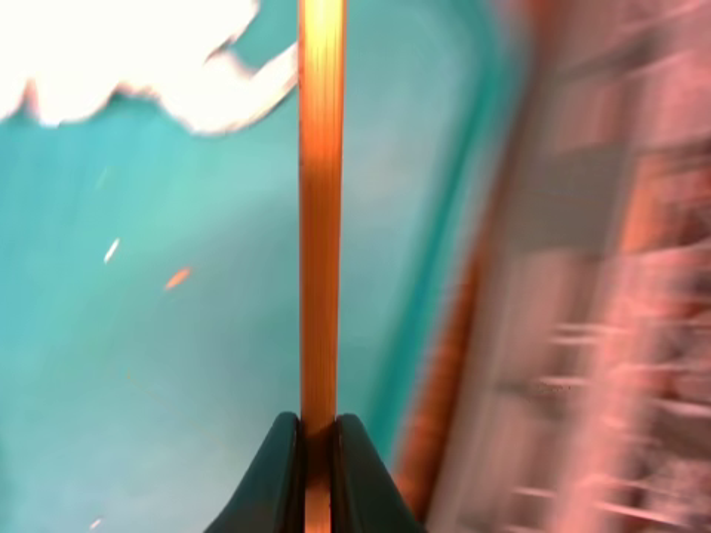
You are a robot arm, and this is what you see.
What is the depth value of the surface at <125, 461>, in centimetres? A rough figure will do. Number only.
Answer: 21
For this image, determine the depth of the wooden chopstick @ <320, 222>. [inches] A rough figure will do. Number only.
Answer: 3
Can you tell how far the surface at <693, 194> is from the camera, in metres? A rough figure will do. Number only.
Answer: 0.22
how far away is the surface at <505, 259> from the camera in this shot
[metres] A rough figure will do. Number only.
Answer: 0.22
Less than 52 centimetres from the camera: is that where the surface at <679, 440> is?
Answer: Yes.
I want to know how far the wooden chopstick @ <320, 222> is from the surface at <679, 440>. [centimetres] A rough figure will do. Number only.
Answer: 23
